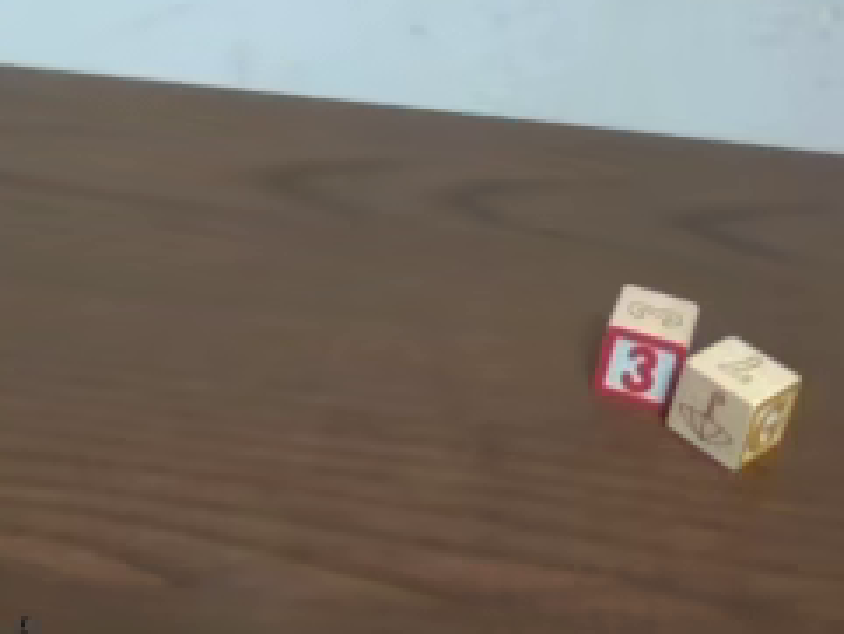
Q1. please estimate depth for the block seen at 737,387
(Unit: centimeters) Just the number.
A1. 37.7

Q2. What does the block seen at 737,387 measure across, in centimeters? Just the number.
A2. 4.1

